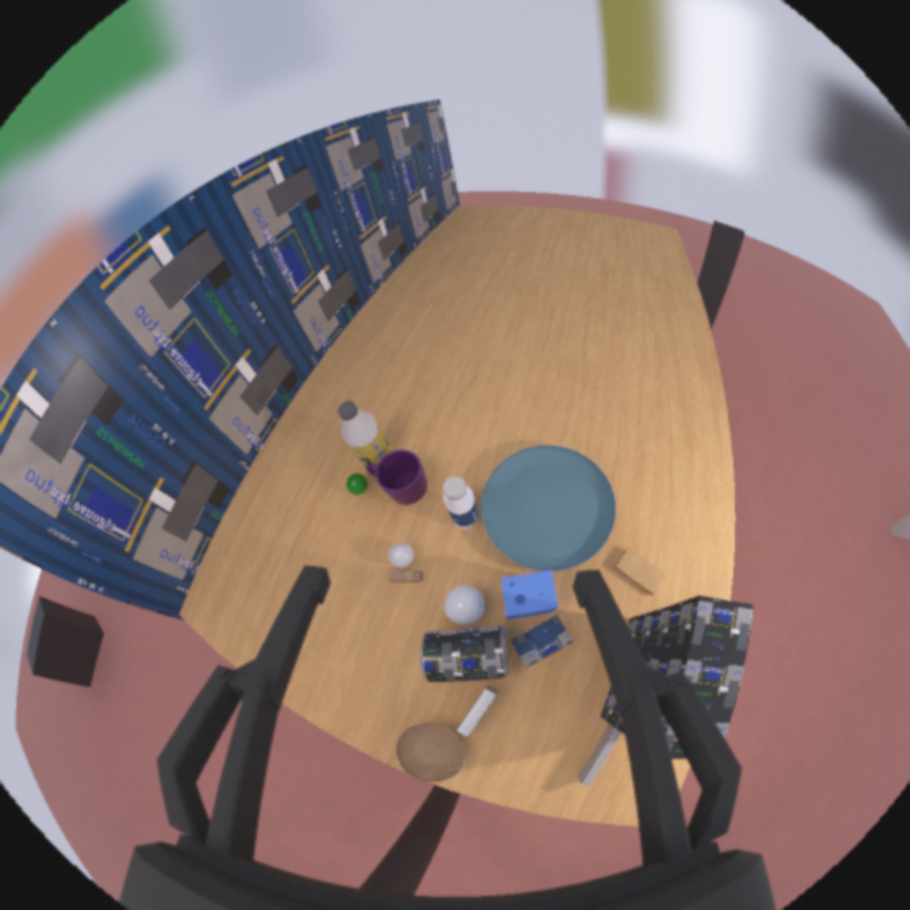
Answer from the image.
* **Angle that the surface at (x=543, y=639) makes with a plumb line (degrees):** 90
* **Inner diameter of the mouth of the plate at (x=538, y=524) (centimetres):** 21.2
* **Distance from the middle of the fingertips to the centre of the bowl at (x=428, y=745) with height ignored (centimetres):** 21.3
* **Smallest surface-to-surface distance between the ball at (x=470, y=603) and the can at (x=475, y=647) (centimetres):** 0.7
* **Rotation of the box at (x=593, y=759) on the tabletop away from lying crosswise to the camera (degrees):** 60
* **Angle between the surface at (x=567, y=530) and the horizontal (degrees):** 0
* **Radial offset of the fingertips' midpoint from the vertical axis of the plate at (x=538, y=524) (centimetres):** 20.3
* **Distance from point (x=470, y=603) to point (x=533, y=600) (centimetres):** 8.6
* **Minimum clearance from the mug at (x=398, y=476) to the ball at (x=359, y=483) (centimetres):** 1.1
